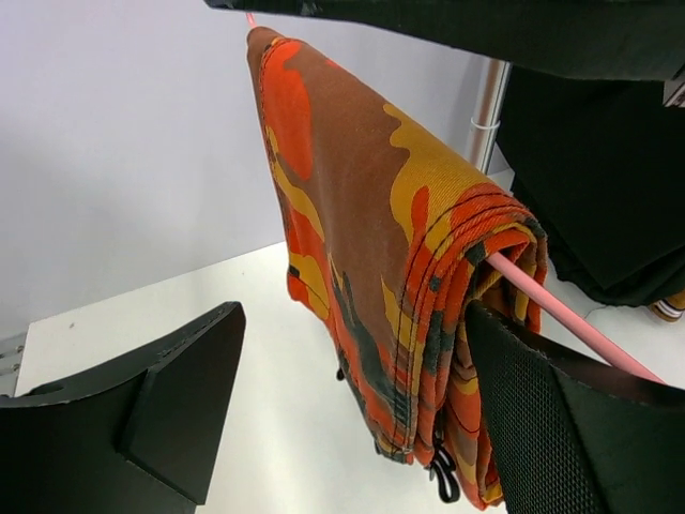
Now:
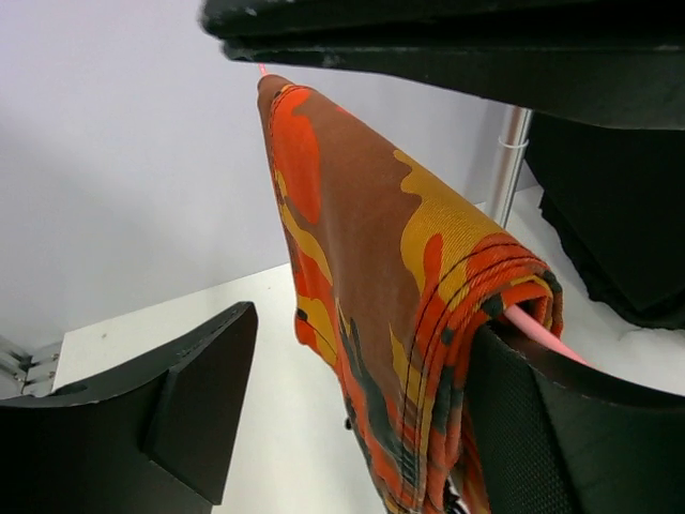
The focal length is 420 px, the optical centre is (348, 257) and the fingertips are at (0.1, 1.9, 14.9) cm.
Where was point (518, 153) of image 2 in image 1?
[490, 135]
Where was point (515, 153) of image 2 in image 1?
[487, 135]
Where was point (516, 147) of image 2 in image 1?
[488, 128]
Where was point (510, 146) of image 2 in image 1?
[482, 127]
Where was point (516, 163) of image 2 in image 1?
[488, 145]
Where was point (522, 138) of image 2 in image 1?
[494, 119]
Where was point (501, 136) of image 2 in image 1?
[473, 117]
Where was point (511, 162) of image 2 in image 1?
[483, 144]
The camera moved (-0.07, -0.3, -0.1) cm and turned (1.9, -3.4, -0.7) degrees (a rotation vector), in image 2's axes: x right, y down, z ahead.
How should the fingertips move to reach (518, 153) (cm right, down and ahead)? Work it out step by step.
In image 1: (490, 135)
Lens distortion: small
Corrected for the turn = (490, 135) rotated by (-1.9, 3.4, 0.7) degrees = (518, 149)
Shift in y = 149 - 153 = -4 px, too small to triangulate
Depth ≈ 34.4 cm
Right of the camera ≈ 14.1 cm
Down from the camera ≈ -8.6 cm
From the fingertips = (right, down, depth) - fingertips = (14.1, -8.6, 34.4) - (0.1, 1.9, 14.9) = (14.0, -10.5, 19.5) cm
Would the fingertips close on that exact spot? no
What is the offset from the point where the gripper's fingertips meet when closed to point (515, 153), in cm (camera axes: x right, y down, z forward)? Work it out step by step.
In image 1: (487, 135)
Lens distortion: small
Corrected for the turn = (487, 135) rotated by (-1.9, 3.4, 0.7) degrees = (515, 149)
Shift in y = 149 - 153 = -4 px, too small to triangulate
Depth ≈ 34.3 cm
Right of the camera ≈ 13.8 cm
Down from the camera ≈ -8.6 cm
From the fingertips = (right, down, depth) - fingertips = (13.8, -8.6, 34.3) - (0.1, 1.9, 14.9) = (13.7, -10.5, 19.4) cm
Would the fingertips close on that exact spot? no
